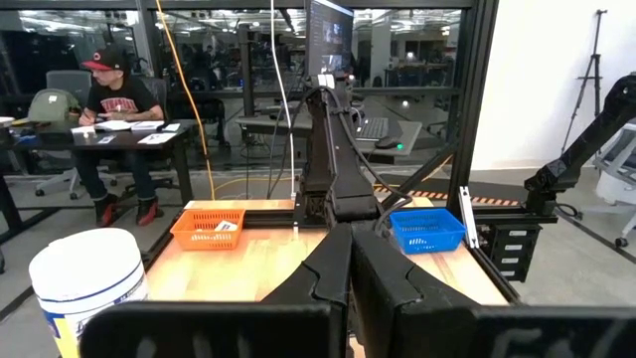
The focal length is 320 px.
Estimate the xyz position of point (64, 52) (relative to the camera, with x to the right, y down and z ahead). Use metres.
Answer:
(-2.467, -1.250, 3.057)

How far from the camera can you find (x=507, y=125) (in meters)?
3.175

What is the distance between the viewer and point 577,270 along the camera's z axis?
1.903 meters

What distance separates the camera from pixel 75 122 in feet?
8.148

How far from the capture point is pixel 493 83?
303.2 cm

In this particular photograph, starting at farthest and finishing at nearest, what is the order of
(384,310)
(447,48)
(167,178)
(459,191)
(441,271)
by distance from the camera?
(447,48)
(167,178)
(459,191)
(441,271)
(384,310)

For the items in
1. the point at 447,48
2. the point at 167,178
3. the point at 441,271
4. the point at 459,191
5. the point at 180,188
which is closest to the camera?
the point at 441,271

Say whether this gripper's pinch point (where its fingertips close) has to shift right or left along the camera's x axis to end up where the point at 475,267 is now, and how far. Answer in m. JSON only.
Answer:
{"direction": "right", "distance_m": 0.321}

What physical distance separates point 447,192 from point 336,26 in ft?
2.540

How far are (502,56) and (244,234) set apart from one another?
122.69 inches

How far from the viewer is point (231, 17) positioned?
3073mm

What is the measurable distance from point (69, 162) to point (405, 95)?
3.639m

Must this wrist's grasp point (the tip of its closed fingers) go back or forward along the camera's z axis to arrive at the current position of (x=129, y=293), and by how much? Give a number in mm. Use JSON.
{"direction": "forward", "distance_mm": 280}

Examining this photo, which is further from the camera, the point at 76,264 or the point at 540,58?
the point at 540,58

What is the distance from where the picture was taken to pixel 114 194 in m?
2.679

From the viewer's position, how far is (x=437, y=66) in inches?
131.57

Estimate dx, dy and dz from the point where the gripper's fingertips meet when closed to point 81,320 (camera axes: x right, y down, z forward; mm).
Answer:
(-278, 136, 248)

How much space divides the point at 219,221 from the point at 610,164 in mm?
2708

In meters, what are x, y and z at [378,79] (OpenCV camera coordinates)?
(0.604, -1.087, 3.384)

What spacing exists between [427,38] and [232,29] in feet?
6.416

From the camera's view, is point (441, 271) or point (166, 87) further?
point (166, 87)

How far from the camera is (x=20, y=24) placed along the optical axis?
2967 millimetres

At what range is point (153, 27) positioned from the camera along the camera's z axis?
2855 mm

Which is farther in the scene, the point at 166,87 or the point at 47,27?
the point at 47,27

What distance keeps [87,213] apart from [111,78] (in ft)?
4.185

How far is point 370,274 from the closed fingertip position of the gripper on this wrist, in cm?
3.3

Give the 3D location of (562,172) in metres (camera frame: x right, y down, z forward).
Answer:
(0.566, -0.023, 0.744)
